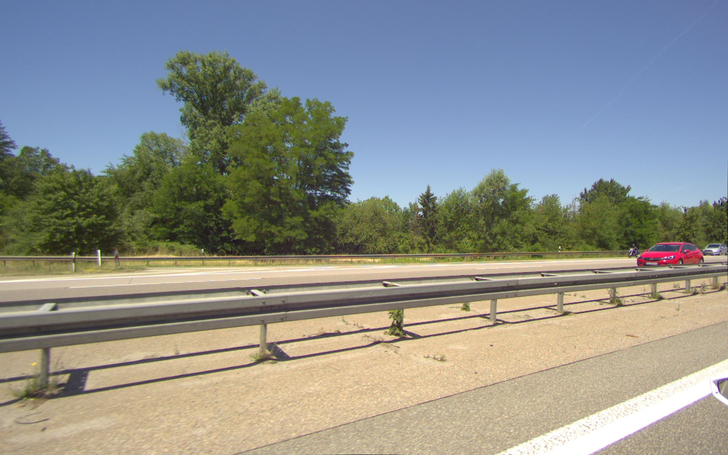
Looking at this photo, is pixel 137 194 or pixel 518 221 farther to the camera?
pixel 137 194

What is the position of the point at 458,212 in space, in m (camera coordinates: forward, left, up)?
(41.42, -10.24, 1.85)

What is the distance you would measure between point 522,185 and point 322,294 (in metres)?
45.7

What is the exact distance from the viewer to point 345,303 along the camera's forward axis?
15.2 ft

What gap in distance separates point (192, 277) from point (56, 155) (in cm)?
7462

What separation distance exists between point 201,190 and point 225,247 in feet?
32.7

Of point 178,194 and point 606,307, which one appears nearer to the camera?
point 606,307

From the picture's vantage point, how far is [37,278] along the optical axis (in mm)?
13738

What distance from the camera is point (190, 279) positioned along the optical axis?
13.5 m

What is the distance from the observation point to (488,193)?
146 ft

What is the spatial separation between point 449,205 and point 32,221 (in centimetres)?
3939

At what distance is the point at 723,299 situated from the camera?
8955 millimetres

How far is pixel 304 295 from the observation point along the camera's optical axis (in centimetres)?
429

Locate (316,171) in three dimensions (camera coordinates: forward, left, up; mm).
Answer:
(38204, 5191, 5792)

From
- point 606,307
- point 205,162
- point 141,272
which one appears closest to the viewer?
point 606,307

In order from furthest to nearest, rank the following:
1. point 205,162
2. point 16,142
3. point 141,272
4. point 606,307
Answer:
point 16,142 → point 205,162 → point 141,272 → point 606,307

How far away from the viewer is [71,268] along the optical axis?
59.5ft

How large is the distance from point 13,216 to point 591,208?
75850mm

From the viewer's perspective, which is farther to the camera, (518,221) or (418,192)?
(418,192)

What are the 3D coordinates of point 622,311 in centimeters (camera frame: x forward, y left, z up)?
(739, -505, -154)

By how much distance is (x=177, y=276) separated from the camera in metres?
14.3

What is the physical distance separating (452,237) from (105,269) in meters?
31.6

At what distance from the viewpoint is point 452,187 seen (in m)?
42.0
